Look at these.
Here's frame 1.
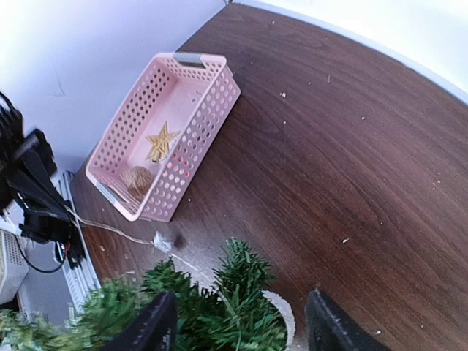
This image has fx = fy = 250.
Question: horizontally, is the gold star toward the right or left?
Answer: left

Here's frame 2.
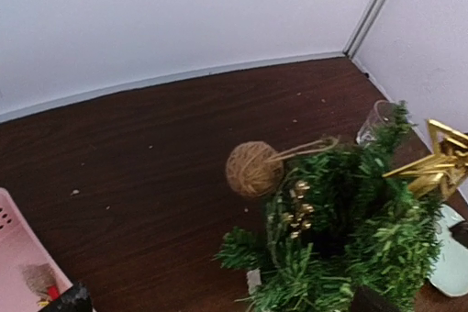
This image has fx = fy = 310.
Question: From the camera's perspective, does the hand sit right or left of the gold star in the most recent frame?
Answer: left

